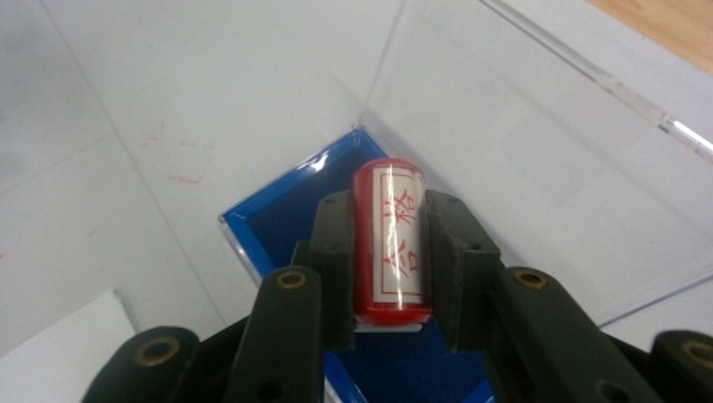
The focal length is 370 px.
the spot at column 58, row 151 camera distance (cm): 21
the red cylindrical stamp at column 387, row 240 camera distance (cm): 9
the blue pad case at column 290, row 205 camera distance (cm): 17
